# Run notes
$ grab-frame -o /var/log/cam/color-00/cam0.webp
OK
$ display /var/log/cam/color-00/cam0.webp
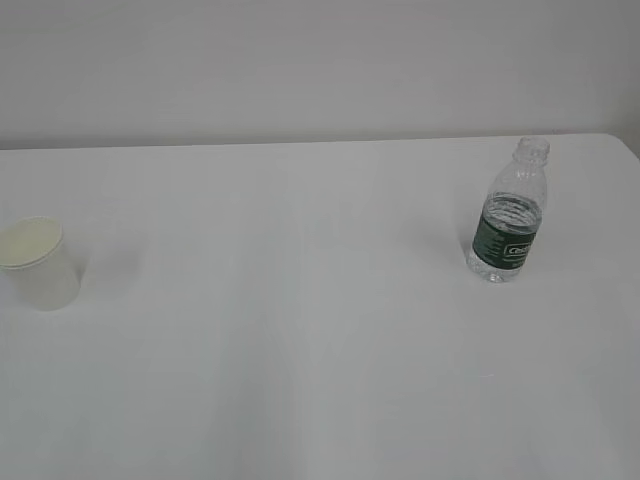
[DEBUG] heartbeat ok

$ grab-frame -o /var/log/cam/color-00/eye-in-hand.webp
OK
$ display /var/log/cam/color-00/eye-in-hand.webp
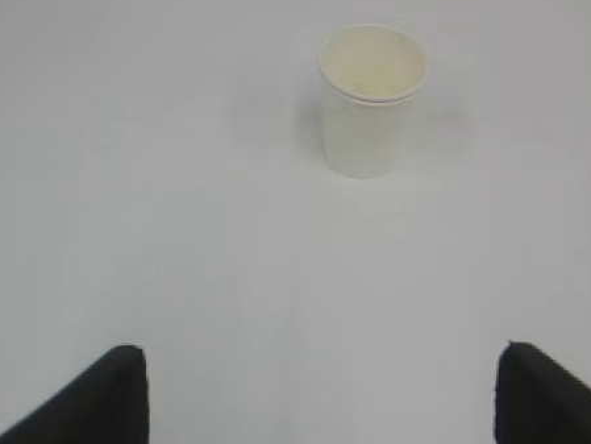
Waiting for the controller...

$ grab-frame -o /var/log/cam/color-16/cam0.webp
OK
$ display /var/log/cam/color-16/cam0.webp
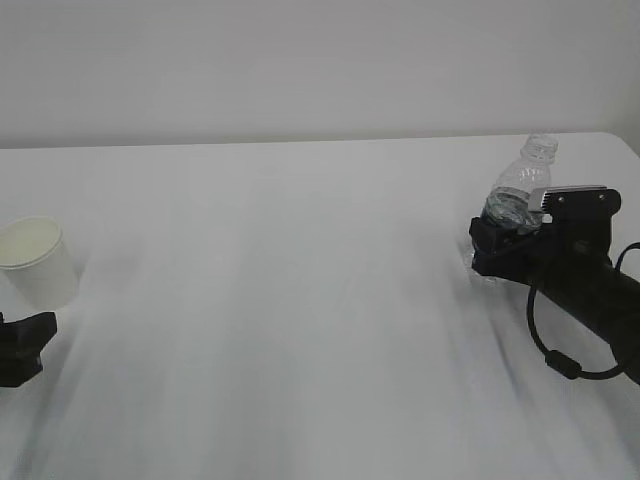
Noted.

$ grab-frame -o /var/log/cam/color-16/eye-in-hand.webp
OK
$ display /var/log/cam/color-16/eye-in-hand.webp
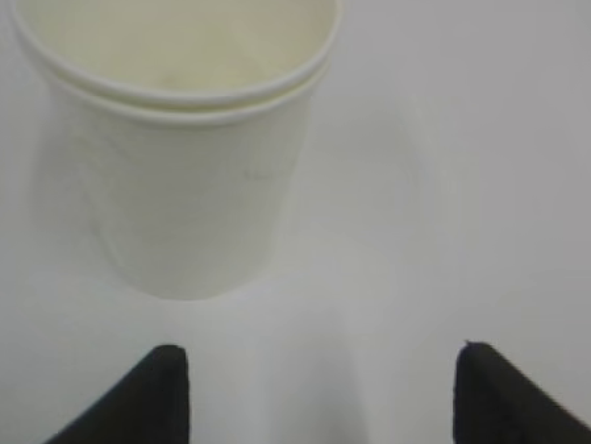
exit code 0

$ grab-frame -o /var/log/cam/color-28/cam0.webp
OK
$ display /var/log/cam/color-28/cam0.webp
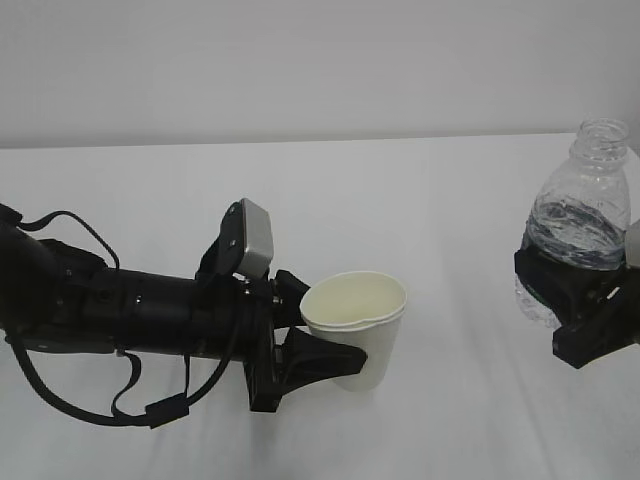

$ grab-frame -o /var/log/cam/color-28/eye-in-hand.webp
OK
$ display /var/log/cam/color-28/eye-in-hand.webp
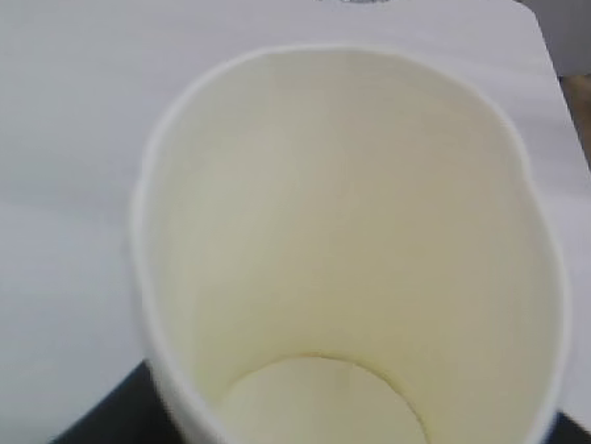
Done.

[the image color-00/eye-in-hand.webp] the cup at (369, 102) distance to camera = 40.0cm
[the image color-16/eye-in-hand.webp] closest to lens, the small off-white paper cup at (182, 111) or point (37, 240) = the small off-white paper cup at (182, 111)
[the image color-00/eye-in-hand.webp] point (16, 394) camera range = 36.4cm
